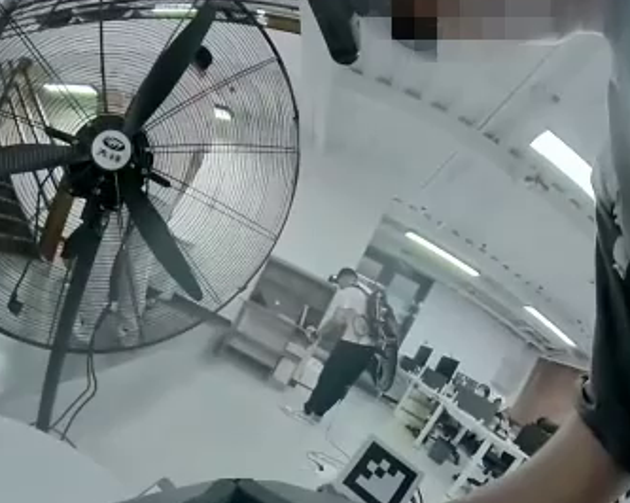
the spot at column 307, row 110 depth value (metres) ... 2.8
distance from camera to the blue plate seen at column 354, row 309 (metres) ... Not found
pixel of the large standing fan ... column 108, row 156
